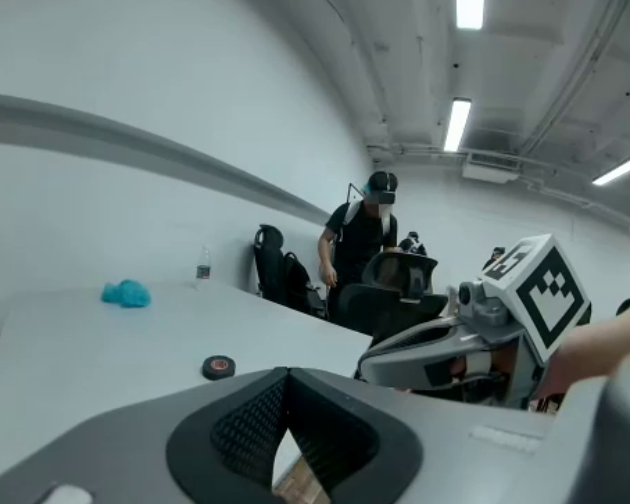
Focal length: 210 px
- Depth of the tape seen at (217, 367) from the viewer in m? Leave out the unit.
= 0.38
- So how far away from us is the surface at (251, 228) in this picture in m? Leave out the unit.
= 1.60
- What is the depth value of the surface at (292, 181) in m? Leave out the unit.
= 1.77
